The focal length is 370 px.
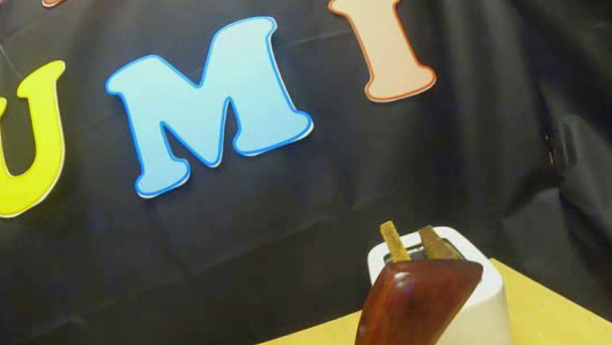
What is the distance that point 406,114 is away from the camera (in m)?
0.742

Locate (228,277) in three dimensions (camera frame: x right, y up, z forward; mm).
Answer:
(-161, -227, 686)

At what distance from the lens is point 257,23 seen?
2.336 ft

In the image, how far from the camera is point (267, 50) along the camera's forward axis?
2.333 feet

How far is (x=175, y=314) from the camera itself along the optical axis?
67.0cm

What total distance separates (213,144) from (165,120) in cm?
11.8

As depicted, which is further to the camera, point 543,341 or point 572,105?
point 572,105

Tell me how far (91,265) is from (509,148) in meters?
0.965

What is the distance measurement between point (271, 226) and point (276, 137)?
19.4 centimetres

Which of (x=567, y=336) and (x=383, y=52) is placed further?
(x=383, y=52)

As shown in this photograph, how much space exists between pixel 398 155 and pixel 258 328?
0.500 metres

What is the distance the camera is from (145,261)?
2.197 ft

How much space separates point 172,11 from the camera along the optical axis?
0.704 m

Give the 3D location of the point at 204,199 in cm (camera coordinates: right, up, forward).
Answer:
(-19.9, -5.4, 68.8)

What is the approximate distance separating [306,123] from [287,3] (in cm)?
32.1

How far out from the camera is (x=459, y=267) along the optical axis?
0.302ft

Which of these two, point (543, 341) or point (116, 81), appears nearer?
point (543, 341)

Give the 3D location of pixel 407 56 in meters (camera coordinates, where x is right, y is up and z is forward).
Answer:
(0.210, 0.299, 0.750)

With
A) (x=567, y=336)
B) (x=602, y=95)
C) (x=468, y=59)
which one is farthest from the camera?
(x=468, y=59)

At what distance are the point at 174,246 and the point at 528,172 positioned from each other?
30.97 inches

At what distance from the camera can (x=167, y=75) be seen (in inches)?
27.17

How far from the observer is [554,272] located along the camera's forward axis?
2.192 ft

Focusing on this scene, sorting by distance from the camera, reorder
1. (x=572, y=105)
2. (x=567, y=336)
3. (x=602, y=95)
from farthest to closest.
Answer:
1. (x=572, y=105)
2. (x=602, y=95)
3. (x=567, y=336)
